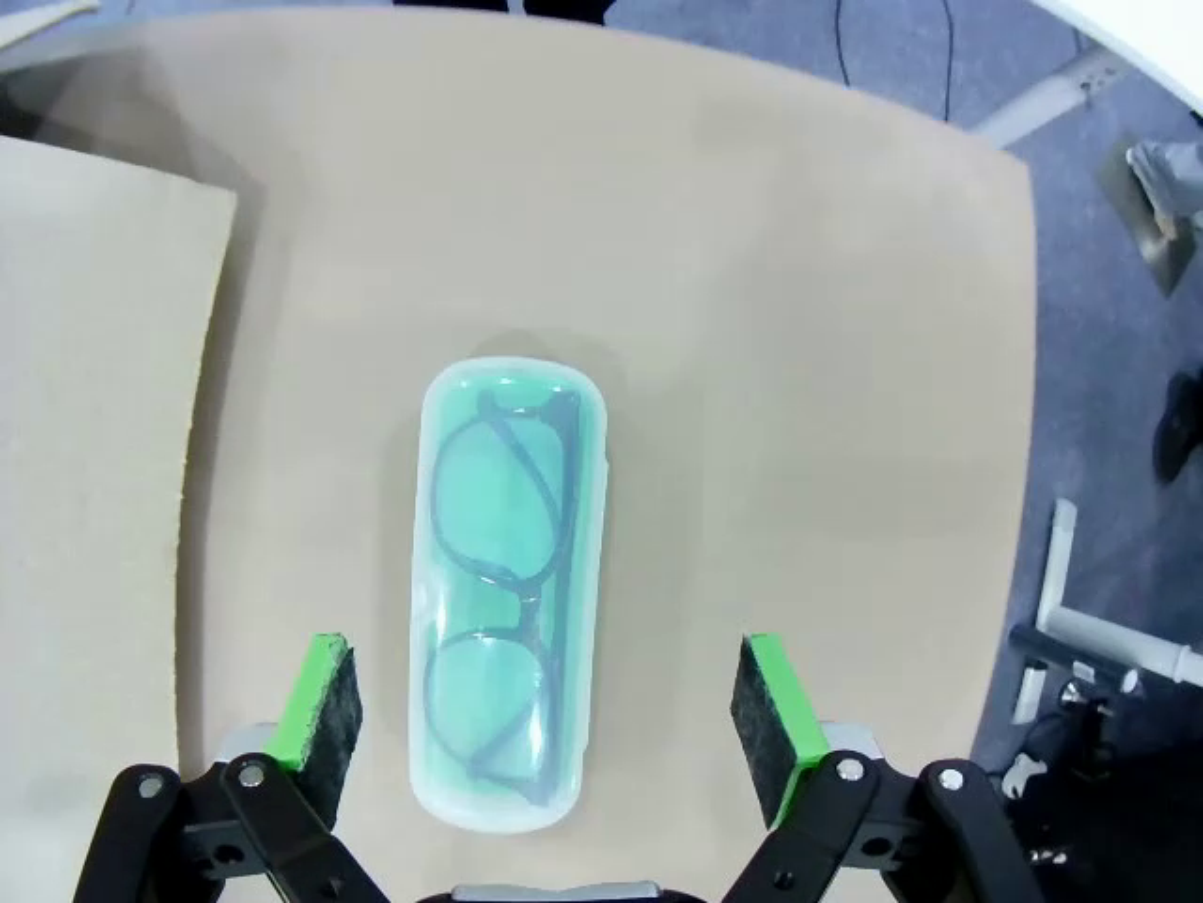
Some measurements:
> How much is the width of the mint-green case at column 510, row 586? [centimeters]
7 centimeters
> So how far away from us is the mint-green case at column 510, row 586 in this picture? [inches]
9 inches
